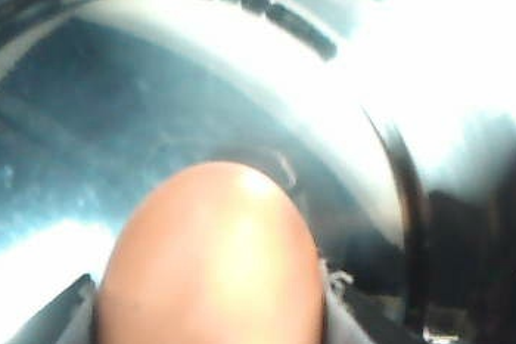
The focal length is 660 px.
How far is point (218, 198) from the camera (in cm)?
12.1
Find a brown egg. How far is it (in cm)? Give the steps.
Pixel: (210, 304)
Edges: (98, 319), (322, 319)
Span in pixels = 322 − 98 = 224 px
Real span ≈ 4.1 cm
Depth = focal length × real span ÷ span in pixels = 660 × 4.1 ÷ 224 = 12.1 cm
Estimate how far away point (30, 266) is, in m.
0.17
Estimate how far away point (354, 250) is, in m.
0.16
